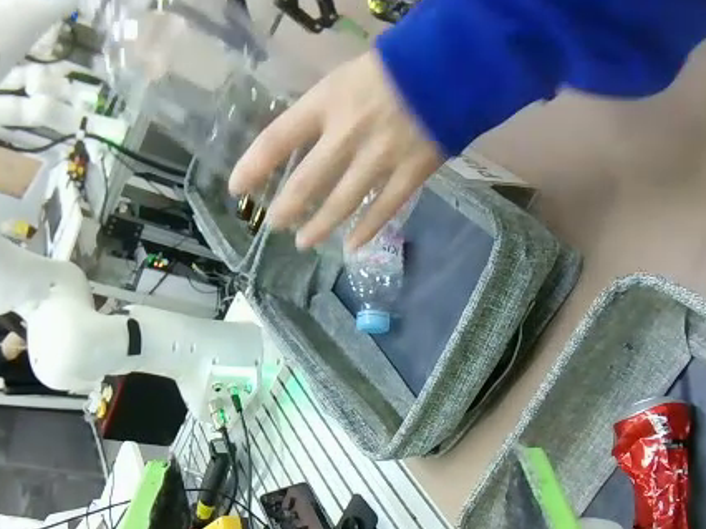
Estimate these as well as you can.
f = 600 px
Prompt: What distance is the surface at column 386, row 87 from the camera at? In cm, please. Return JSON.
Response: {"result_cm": 32.4}

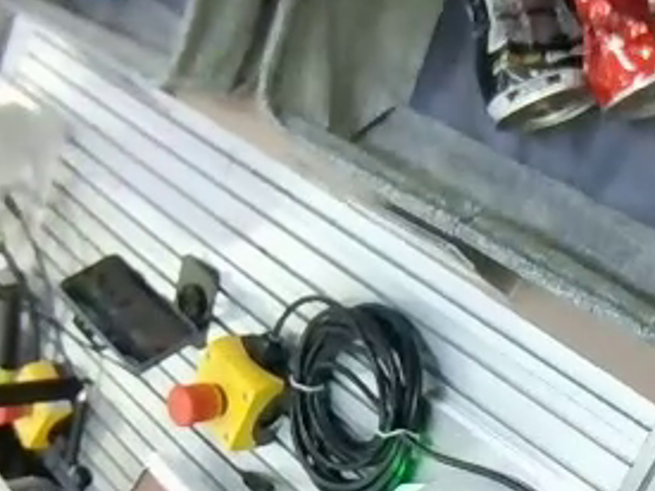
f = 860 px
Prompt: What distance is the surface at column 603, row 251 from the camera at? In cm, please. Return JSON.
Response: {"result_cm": 41.4}

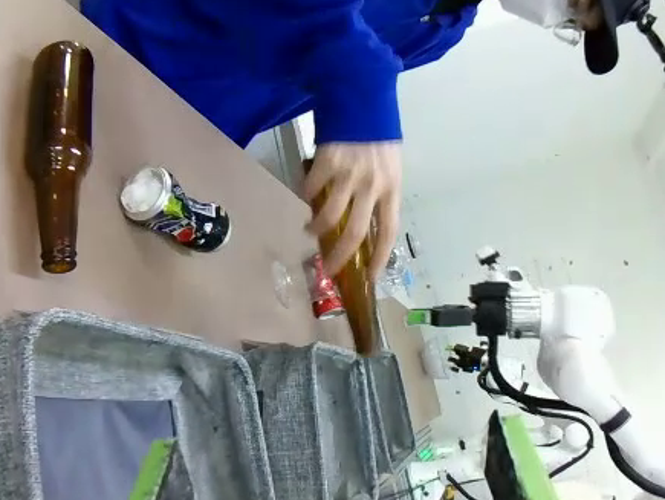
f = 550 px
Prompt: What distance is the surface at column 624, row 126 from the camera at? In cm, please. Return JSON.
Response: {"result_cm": 313.0}

